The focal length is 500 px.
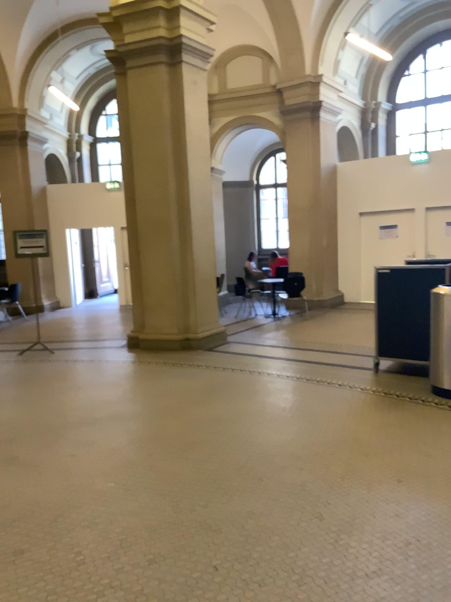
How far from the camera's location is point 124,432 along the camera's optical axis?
4113 mm

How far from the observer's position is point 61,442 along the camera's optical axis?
3.97 m

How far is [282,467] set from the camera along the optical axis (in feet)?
11.1

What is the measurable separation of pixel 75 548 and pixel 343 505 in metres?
1.48

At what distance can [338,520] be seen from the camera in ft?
9.07

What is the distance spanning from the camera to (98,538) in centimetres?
268

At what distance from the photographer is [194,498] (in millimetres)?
3039

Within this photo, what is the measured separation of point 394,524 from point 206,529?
101cm

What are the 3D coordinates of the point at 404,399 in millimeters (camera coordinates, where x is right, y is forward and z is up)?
(1636, 4602, -959)

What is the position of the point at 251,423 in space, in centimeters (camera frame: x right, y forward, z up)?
(22, 422, -108)

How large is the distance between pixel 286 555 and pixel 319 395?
2.47 m

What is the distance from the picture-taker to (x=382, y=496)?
9.79 ft

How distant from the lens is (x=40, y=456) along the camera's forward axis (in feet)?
12.3

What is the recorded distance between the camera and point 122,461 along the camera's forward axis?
360 cm

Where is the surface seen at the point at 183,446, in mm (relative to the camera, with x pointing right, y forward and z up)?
(-310, 3799, -1145)
